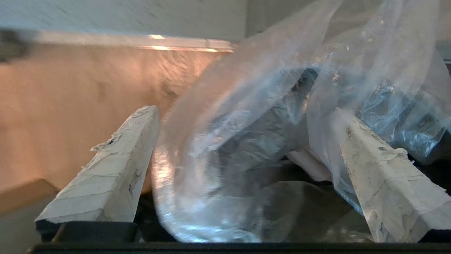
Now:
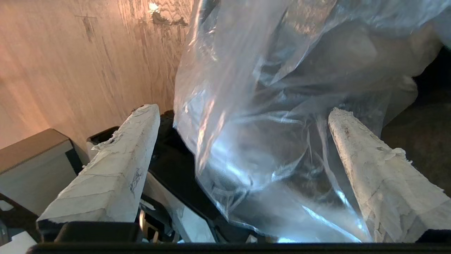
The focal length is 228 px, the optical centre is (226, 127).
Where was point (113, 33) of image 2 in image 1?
[124, 99]
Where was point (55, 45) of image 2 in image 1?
[67, 102]
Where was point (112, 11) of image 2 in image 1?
[127, 81]
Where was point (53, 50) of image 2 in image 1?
[64, 106]
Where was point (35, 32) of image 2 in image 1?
[52, 89]
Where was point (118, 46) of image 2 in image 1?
[127, 110]
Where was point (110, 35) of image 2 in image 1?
[121, 100]
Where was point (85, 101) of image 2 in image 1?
[83, 155]
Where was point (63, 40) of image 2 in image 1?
[76, 99]
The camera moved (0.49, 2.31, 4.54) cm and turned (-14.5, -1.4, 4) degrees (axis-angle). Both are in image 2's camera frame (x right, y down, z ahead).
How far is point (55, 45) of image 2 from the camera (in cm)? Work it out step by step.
Match in image 1: (67, 102)
Lens distortion: small
With the camera's turn undone = (67, 102) rotated by (14.5, 1.4, -4) degrees = (63, 53)
Disparity in x = 63 − 55 = 8 px, too small to triangulate
Depth ≈ 95.2 cm
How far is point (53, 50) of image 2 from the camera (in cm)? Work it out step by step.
Match in image 1: (64, 106)
Lens distortion: small
With the camera's turn undone = (64, 106) rotated by (14.5, 1.4, -4) degrees = (61, 58)
Disparity in x = 61 − 53 = 8 px, too small to triangulate
Depth ≈ 98.1 cm
